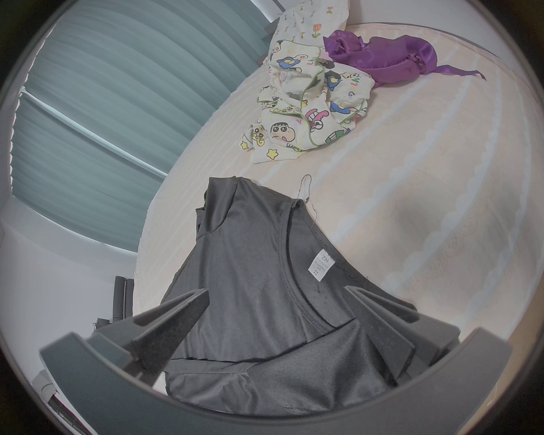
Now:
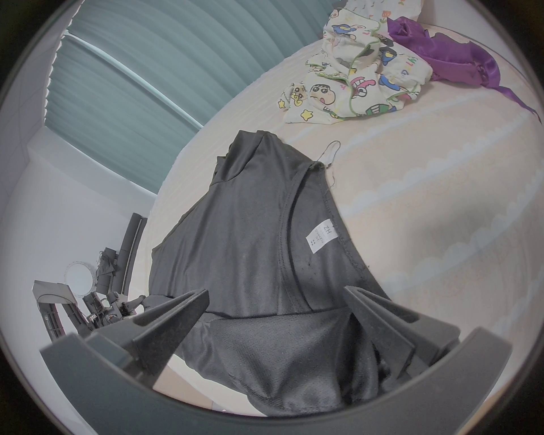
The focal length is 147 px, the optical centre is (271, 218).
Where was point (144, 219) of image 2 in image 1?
[130, 281]
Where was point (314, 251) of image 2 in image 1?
[319, 280]
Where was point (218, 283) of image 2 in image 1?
[240, 333]
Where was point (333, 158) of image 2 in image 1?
[308, 192]
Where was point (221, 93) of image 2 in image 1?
[177, 138]
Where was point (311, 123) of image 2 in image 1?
[278, 161]
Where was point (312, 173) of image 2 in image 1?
[295, 210]
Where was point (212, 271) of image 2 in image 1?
[229, 323]
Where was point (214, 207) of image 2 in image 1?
[208, 261]
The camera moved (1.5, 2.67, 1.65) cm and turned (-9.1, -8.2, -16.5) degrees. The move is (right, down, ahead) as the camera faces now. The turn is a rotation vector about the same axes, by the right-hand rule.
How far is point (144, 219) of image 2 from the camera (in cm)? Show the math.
Match in image 1: (130, 281)
Lens distortion: too large to triangulate
Depth ~ 182.1 cm
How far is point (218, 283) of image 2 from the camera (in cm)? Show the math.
Match in image 1: (240, 333)
Lens distortion: too large to triangulate
Depth ~ 18.7 cm
